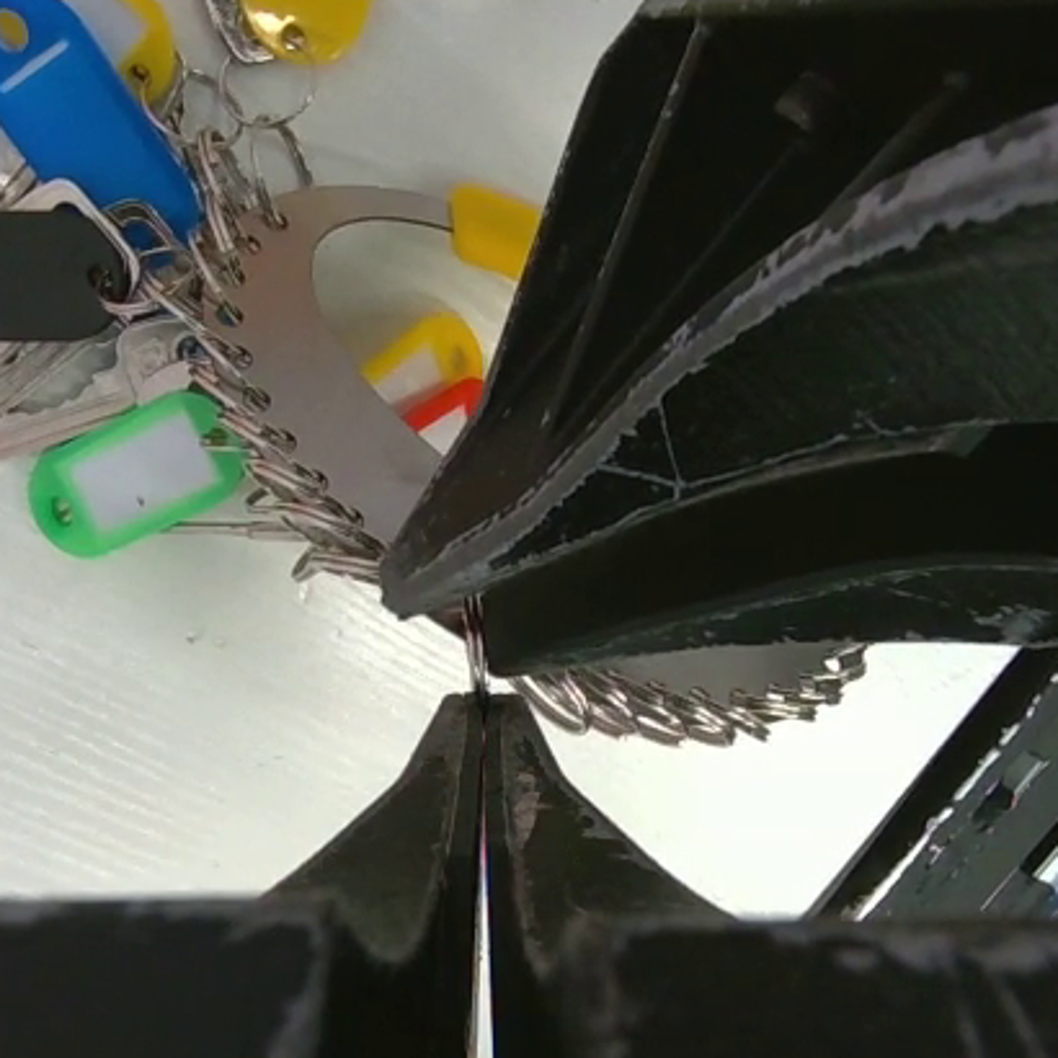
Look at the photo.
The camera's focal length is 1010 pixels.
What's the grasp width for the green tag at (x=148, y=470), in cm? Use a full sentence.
Side to side, the width of the green tag at (x=148, y=470) is about 2.3 centimetres.
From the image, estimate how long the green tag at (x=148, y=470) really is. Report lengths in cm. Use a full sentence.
In the real world, the longest dimension of the green tag at (x=148, y=470) is about 3.7 centimetres.
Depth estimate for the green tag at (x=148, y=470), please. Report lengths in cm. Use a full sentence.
The z-distance from the camera to the green tag at (x=148, y=470) is 20.0 centimetres.
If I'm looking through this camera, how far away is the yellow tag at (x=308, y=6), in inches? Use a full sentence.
Seen from the camera, the yellow tag at (x=308, y=6) lies at a depth of 6.9 inches.
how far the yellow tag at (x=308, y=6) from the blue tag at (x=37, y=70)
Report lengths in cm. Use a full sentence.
As the crow flies, the yellow tag at (x=308, y=6) to the blue tag at (x=37, y=70) is 4.7 centimetres.
